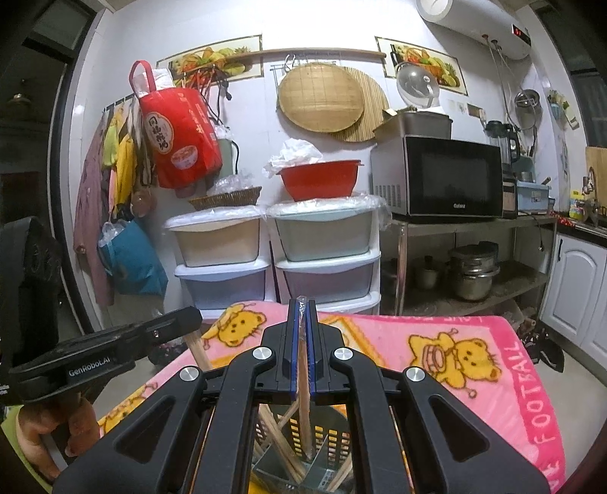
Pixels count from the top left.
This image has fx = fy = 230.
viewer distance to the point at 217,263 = 743 millimetres.
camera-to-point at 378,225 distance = 732 millimetres.
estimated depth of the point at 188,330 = 146 millimetres.
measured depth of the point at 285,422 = 198 millimetres.
